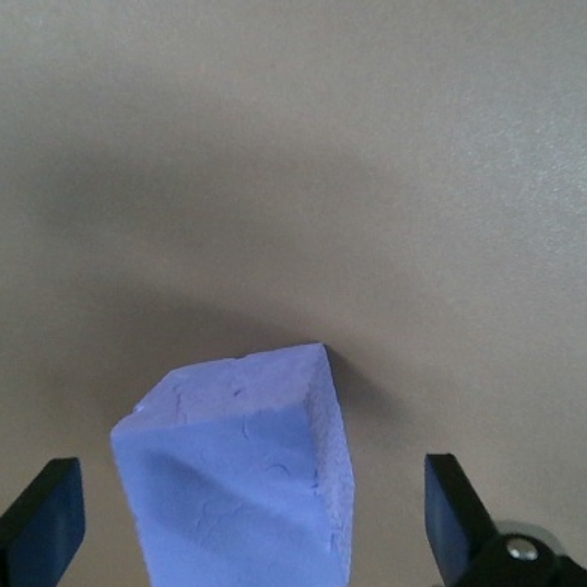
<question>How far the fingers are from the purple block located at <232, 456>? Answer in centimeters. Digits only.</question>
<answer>1.6</answer>
